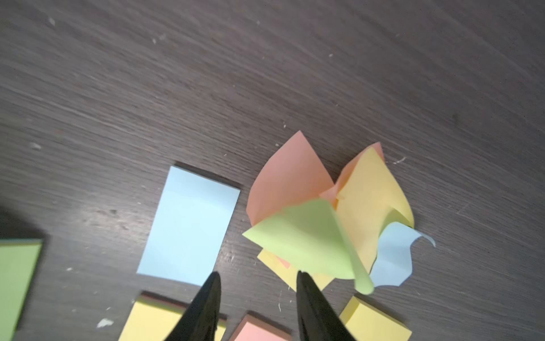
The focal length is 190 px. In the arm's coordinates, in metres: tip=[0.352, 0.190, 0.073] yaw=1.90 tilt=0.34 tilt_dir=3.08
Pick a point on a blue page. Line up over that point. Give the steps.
Blue page: at (197, 201)
Spot straight below the gripper: (255, 238)
Gap right in the picture ≈ -0.042 m
Gap up in the picture ≈ 0.024 m
Picture right, in the arm's axes = (cos(yaw), sin(yaw)) = (cos(1.90), sin(1.90)) = (-0.323, 0.946)
Picture up, in the arm's axes = (-sin(yaw), cos(yaw)) = (-0.946, -0.323)
Move = gap right × picture right + gap up × picture up = -0.042 × (-0.323, 0.946) + 0.024 × (-0.946, -0.323) = (-0.009, -0.047) m
New position = tip + move = (0.352, 0.190) + (-0.009, -0.047) = (0.343, 0.143) m
Distance to move = √((-0.009)² + (-0.047)²) = 0.048 m
Lined up before the move (within 0.02 m)? 0.048 ≥ 0.02, so no
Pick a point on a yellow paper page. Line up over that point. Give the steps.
Yellow paper page: at (370, 324)
Spot straight below the gripper: (255, 238)
Gap right in the picture ≈ 0.111 m
Gap up in the picture ≈ -0.095 m
Picture right, in the arm's axes = (cos(yaw), sin(yaw)) = (cos(1.90), sin(1.90)) = (-0.323, 0.946)
Picture up, in the arm's axes = (-sin(yaw), cos(yaw)) = (-0.946, -0.323)
Move = gap right × picture right + gap up × picture up = 0.111 × (-0.323, 0.946) + (-0.095) × (-0.946, -0.323) = (0.054, 0.136) m
New position = tip + move = (0.352, 0.190) + (0.054, 0.136) = (0.406, 0.326) m
Distance to move = √(0.054² + 0.136²) = 0.146 m
Lined up before the move (within 0.02 m)? 0.146 ≥ 0.02, so no
